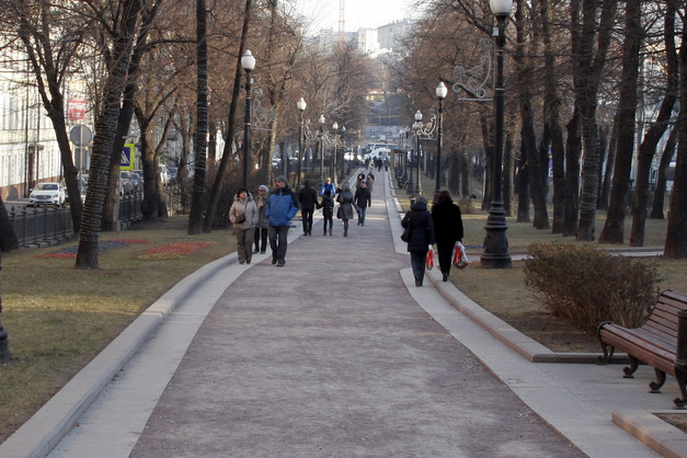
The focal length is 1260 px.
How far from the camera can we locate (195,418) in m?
9.30

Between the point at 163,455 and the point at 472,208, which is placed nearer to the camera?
the point at 163,455

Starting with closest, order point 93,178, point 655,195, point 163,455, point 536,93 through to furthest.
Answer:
point 163,455 < point 93,178 < point 536,93 < point 655,195

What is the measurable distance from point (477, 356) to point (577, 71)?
15977mm

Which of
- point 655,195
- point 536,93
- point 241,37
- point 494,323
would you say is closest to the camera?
point 494,323

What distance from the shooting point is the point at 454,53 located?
167 ft

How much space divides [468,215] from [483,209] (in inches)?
282

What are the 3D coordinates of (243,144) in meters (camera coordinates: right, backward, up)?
(-3.06, -38.24, 2.60)

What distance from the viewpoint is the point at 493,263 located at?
23.9m

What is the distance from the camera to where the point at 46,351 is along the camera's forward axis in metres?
11.6

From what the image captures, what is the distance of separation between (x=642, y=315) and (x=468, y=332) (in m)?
2.19

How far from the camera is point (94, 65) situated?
39588 mm

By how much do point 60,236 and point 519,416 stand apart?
31.1 m

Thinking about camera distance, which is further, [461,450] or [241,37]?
[241,37]

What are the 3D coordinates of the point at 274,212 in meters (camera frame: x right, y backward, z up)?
(-1.38, -24.99, 0.34)

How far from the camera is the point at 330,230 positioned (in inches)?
1709

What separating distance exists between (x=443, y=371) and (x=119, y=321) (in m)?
4.28

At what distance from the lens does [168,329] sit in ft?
47.2

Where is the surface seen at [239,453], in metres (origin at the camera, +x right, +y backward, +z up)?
(-0.68, -8.20, -1.44)

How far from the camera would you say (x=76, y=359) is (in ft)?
36.7

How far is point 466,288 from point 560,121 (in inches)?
870

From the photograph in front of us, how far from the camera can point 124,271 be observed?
70.7 feet

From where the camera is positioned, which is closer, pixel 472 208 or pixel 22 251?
pixel 22 251
